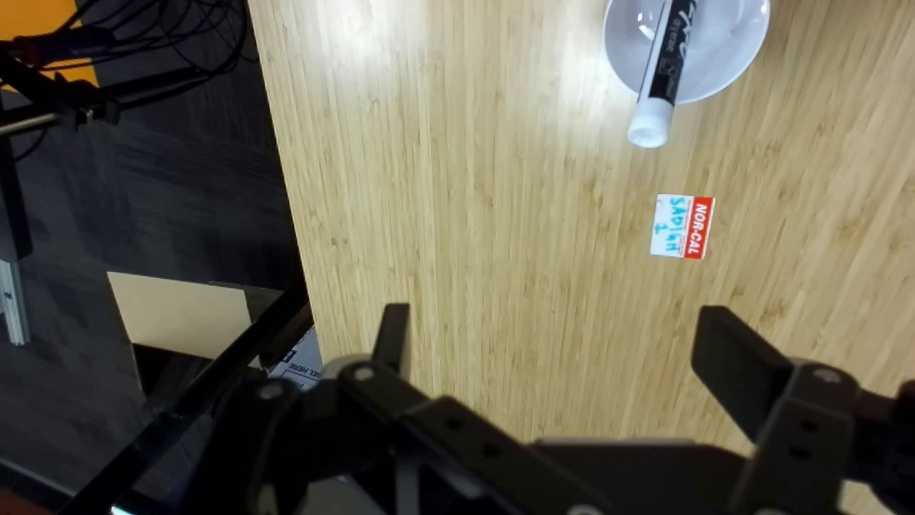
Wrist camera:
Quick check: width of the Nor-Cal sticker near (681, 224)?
3.8 centimeters
